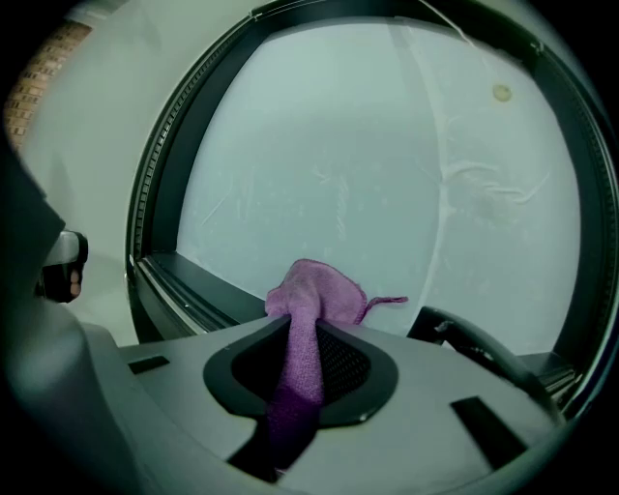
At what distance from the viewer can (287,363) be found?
0.085m

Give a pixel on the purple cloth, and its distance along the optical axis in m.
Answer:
(308, 295), 0.110 m

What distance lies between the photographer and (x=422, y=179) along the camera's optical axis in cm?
11.6

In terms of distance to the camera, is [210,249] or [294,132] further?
[210,249]

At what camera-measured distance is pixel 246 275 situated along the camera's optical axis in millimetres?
178

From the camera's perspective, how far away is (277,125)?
0.163 meters

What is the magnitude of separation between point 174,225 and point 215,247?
13.2cm

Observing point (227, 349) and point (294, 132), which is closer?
point (227, 349)

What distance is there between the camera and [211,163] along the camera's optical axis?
7.99 inches

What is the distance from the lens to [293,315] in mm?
101

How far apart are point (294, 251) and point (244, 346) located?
0.354ft

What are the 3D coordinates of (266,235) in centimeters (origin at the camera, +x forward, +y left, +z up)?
(16.8, 5.2, 1.2)

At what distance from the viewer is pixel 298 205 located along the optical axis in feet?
0.510

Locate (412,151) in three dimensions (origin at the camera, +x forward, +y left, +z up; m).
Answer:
(0.116, -0.105, 0.097)

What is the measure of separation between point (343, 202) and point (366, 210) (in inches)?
0.91

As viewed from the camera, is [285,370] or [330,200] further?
[330,200]

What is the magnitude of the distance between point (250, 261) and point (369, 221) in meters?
0.145

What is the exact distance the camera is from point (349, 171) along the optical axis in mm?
138
